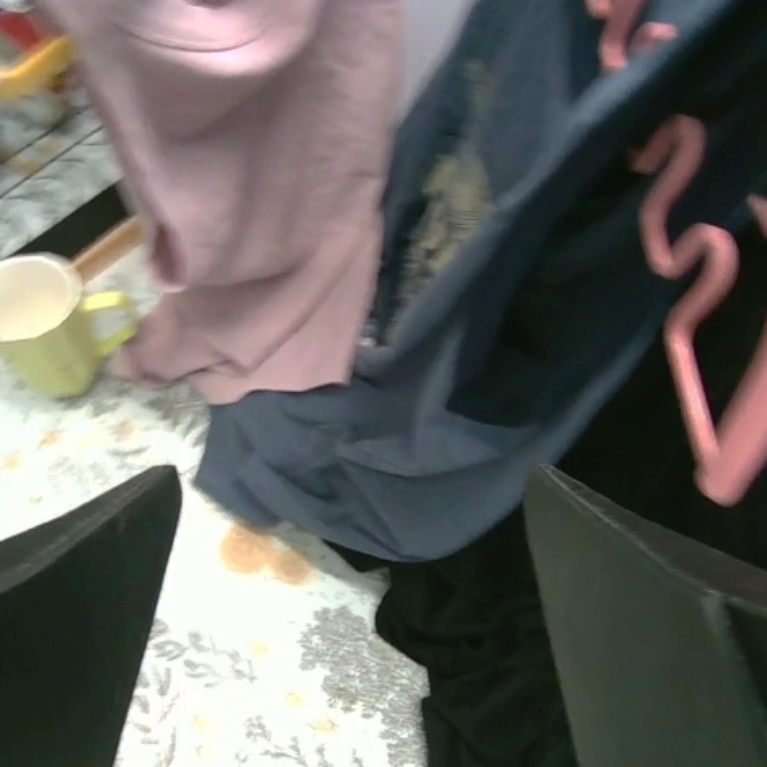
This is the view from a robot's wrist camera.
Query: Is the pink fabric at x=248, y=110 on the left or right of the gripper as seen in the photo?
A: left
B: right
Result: A
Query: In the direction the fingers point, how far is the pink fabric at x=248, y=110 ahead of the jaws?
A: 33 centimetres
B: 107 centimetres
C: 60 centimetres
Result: A
